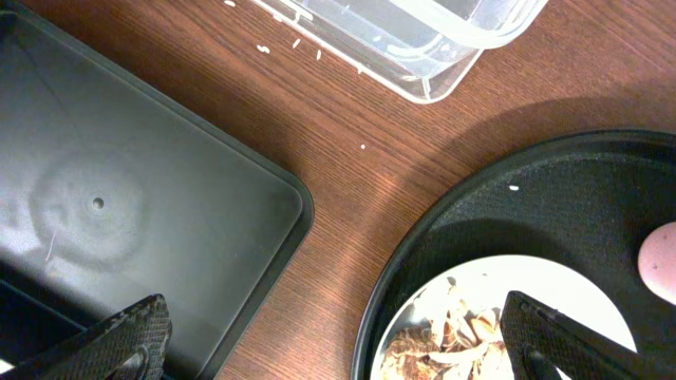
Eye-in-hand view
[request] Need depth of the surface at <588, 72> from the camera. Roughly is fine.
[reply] It's about 25 cm away.
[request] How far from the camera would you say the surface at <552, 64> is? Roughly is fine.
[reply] About 25 cm.
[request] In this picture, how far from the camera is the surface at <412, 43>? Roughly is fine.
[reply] About 24 cm from the camera.
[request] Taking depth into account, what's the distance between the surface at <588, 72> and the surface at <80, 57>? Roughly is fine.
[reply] The distance is about 36 cm.
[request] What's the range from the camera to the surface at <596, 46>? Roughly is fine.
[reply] I'd say 25 cm.
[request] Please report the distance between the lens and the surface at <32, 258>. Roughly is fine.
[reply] Roughly 24 cm.
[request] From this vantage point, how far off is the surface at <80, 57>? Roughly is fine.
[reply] Maybe 24 cm.
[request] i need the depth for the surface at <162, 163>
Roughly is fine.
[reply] Around 24 cm.
